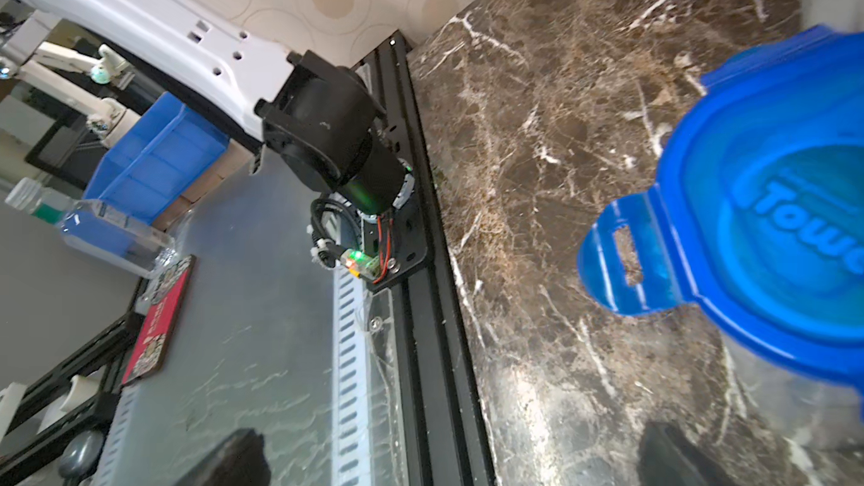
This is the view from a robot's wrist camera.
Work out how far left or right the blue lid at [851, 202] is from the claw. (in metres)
Right 0.094 metres
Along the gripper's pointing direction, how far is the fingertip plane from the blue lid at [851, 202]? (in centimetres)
2.8 centimetres
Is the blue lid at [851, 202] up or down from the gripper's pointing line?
Up
